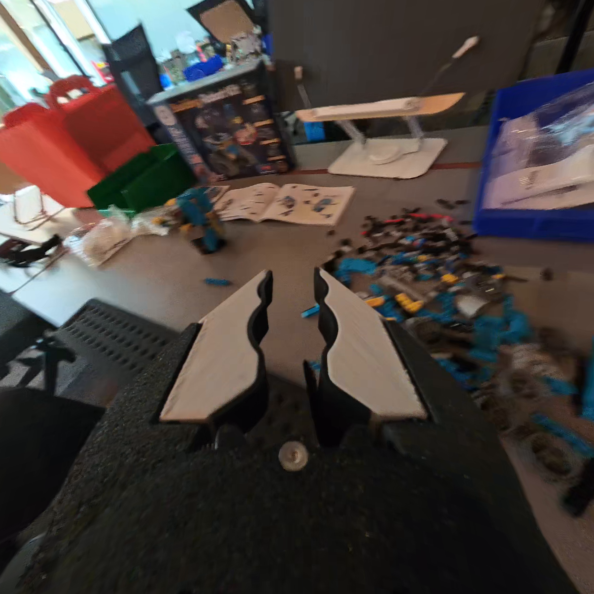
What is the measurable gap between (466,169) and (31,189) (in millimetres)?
1824

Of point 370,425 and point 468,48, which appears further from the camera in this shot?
point 468,48

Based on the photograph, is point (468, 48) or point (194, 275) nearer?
point (468, 48)

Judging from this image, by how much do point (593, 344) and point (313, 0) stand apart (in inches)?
25.19

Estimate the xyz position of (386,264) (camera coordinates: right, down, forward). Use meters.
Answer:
(0.135, -0.049, 0.375)

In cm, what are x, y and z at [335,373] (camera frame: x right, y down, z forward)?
(1.1, 2.3, 7.4)

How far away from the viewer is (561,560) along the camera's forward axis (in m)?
0.17

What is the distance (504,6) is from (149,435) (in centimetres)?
54.1

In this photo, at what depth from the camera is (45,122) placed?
0.66m

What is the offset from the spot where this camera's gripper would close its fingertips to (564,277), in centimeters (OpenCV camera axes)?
(31.6, -0.8, 14.1)

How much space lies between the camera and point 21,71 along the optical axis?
152.03 inches

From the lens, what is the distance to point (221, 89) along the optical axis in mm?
546

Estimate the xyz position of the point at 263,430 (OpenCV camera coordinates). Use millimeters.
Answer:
(-35, 139, 259)

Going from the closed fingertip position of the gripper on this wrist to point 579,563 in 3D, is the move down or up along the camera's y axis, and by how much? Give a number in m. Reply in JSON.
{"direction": "down", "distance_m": 0.197}

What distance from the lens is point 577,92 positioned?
346mm

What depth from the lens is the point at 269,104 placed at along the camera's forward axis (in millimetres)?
547

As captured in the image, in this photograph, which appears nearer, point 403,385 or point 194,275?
point 403,385

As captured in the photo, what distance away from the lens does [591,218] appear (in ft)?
0.91

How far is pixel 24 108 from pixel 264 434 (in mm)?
1317

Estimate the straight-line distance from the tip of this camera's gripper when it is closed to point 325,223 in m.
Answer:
0.36

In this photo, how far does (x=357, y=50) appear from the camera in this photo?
1.370 feet

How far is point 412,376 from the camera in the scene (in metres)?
0.07

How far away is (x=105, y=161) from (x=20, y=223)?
24.87 inches

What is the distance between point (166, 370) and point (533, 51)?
154.23 inches

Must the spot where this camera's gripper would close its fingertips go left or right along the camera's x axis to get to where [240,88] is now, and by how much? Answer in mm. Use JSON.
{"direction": "left", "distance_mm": 121}

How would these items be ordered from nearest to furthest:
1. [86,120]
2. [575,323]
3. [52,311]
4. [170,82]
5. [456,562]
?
1. [456,562]
2. [575,323]
3. [52,311]
4. [86,120]
5. [170,82]

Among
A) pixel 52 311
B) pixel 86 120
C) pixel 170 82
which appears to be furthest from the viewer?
pixel 170 82
